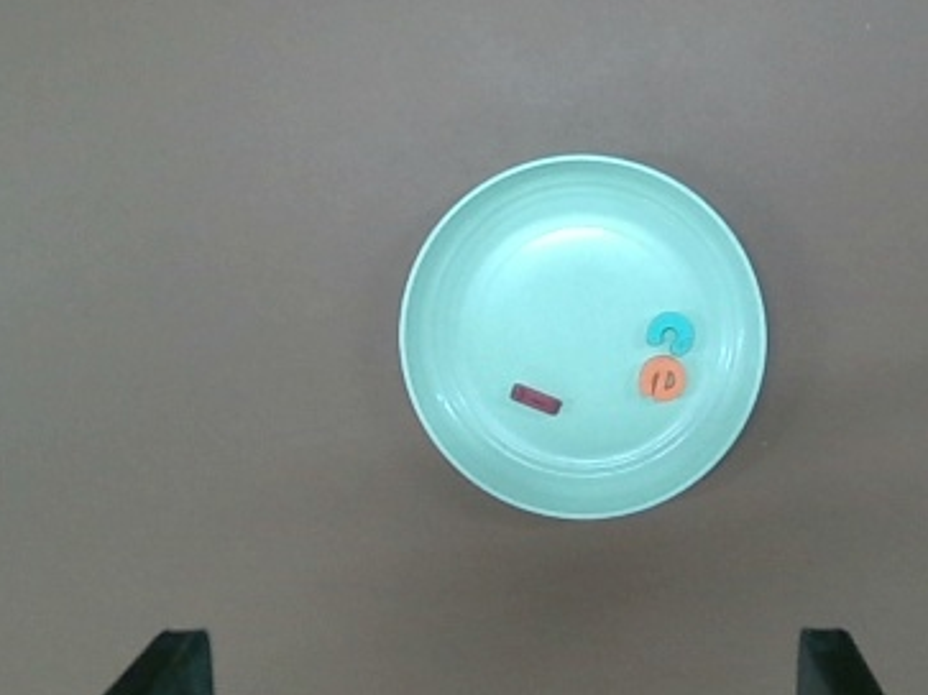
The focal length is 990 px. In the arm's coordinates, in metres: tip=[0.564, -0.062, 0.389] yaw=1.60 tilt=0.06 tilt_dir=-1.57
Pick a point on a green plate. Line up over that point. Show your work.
Green plate: pixel (543, 279)
Where the gripper would land: (592, 328)
Error right in the image: about -0.027 m
Error up in the image: about 0.027 m
Image right, in the arm's axes = (cos(yaw), sin(yaw)) = (cos(1.60), sin(1.60)) = (-0.029, 1.000)
Image up, in the arm's axes = (-sin(yaw), cos(yaw)) = (-1.000, -0.029)
Move = error right * image right + error up * image up = -0.027 * (-0.029, 1.000) + 0.027 * (-1.000, -0.029) = (-0.026, -0.028) m
New position = tip + move = (0.564, -0.062) + (-0.026, -0.028) = (0.538, -0.090) m
Length of the move = sqrt((-0.026)^2 + (-0.028)^2) = 0.038 m
Already lined up (within 0.02 m)? 0.038 >= 0.02, so no
